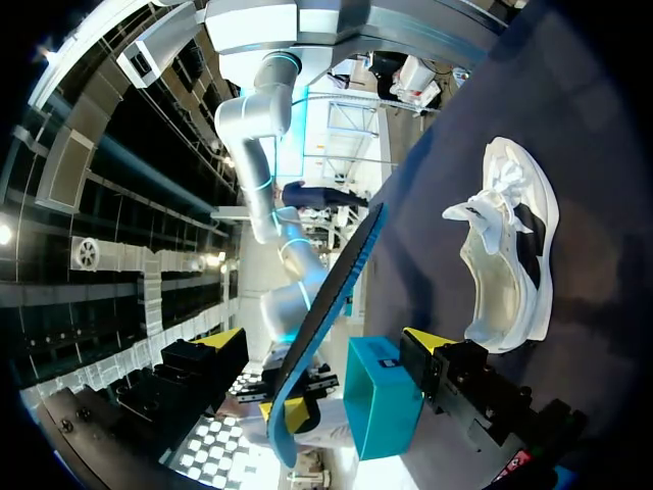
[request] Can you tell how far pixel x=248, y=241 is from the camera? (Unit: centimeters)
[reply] Around 709.9 centimeters.
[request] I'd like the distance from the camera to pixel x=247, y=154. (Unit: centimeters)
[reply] Its depth is about 46.6 centimeters.
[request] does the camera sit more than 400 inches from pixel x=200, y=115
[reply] No.
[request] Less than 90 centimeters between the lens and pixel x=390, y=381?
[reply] Yes.
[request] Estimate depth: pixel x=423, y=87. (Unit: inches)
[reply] Pixel x=423, y=87 sits about 60.8 inches away.
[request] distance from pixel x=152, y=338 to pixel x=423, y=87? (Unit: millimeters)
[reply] Around 6559 millimeters.
